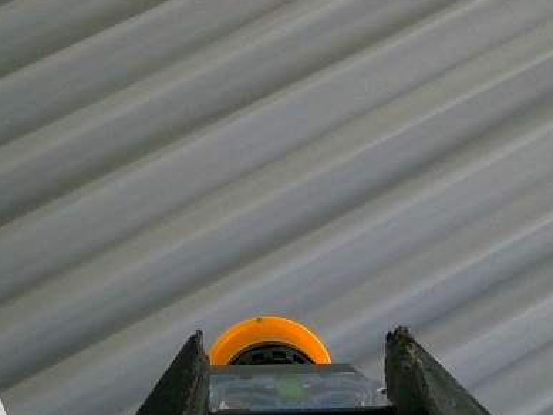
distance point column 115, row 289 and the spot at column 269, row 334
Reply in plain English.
They're about 31.1 in apart.
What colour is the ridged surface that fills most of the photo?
Grey
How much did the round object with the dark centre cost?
The photo doesn't show a price, so I can't tell what it cost.
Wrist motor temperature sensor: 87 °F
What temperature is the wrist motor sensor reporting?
The wrist motor sensor is reporting 87 °F.
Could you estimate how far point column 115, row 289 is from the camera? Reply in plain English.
About 35.8 in from the camera.
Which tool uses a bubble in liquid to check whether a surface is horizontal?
A spirit level
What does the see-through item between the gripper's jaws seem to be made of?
It seems to be made of clear plastic.
